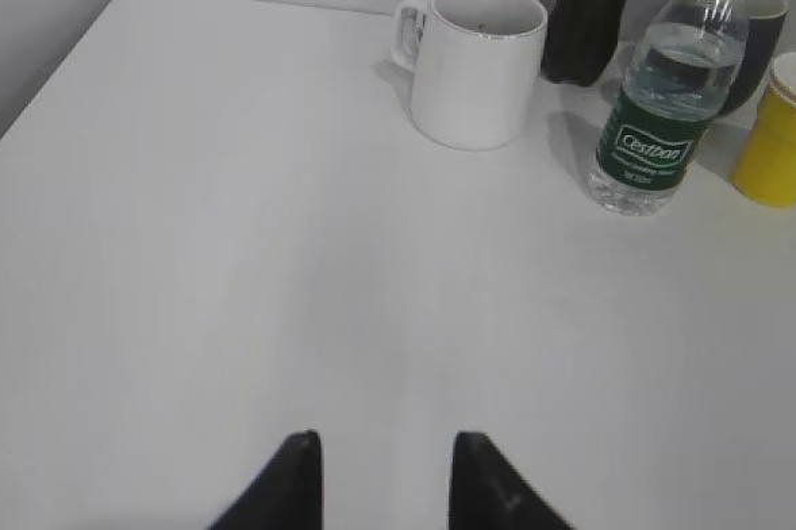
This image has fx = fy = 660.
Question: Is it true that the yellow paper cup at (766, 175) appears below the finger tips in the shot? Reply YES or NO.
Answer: NO.

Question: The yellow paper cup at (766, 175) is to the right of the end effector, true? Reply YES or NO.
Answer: YES.

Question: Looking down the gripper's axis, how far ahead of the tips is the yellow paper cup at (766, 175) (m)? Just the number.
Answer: 0.357

